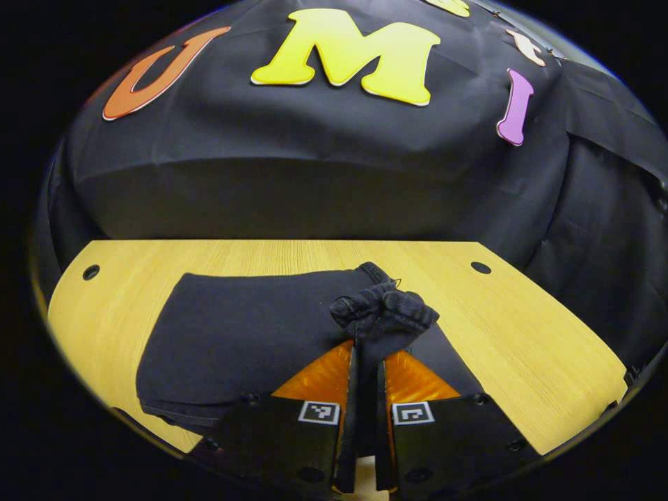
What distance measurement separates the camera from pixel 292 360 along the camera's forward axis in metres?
0.158

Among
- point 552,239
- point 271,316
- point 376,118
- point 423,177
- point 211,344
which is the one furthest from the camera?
point 552,239

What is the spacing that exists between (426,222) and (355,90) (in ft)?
1.158

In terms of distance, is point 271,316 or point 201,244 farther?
point 201,244

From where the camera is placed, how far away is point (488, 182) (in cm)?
42.7

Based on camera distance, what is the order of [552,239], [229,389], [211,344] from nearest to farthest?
[229,389]
[211,344]
[552,239]

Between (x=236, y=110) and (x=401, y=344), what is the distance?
39.2 centimetres

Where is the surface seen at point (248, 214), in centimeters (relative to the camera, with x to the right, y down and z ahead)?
(-14.9, -6.9, 36.1)

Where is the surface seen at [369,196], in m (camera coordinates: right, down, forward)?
(0.065, -0.118, 0.412)

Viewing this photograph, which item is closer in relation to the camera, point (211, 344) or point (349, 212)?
point (211, 344)

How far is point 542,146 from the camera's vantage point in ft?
1.157

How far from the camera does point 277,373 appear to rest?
145 mm

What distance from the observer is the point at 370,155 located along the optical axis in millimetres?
363

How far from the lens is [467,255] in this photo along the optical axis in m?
0.459

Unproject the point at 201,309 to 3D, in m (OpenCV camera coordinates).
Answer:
(-0.143, 0.067, 0.198)

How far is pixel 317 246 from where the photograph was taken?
0.398 m

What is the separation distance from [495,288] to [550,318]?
6.03 inches

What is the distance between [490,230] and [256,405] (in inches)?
26.12

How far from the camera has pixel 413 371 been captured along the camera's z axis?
3.55 inches

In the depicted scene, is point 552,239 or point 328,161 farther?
point 552,239

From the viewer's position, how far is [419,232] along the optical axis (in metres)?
0.482

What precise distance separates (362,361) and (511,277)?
477 millimetres

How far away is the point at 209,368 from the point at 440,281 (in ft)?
1.181
